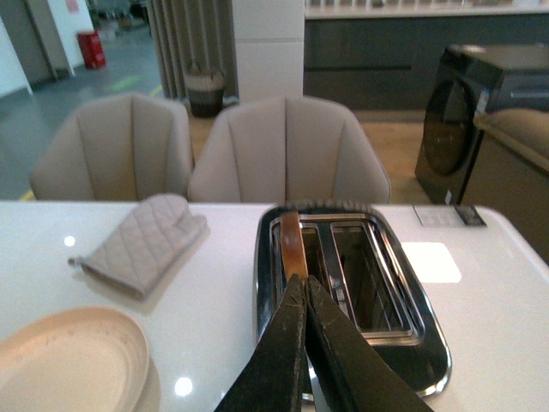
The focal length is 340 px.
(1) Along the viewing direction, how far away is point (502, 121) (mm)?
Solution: Approximately 1342 mm.
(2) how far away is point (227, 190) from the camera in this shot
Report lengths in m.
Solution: Approximately 0.870 m.
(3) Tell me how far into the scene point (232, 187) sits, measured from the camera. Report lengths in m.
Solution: Approximately 0.881 m.
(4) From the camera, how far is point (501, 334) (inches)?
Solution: Approximately 19.1 in.
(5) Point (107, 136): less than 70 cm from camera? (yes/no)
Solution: No.
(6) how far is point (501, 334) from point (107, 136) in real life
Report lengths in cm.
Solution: Approximately 100.6 cm.
